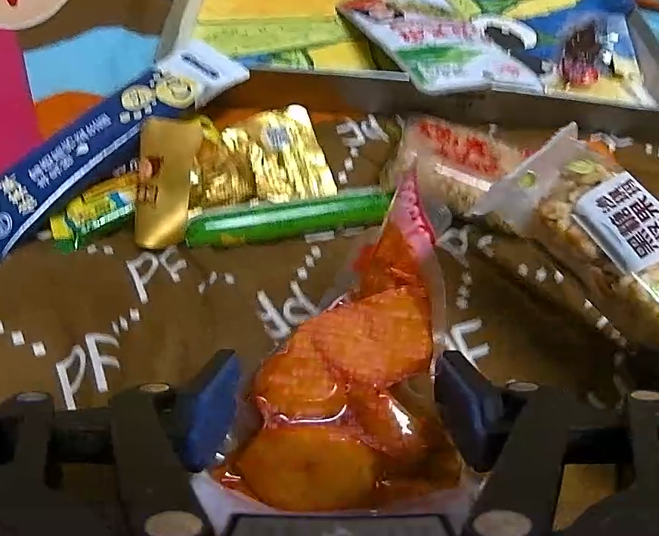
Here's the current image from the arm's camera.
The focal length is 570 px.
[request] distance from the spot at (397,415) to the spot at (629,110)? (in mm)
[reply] 270mm
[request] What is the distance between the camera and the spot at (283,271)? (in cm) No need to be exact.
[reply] 24cm
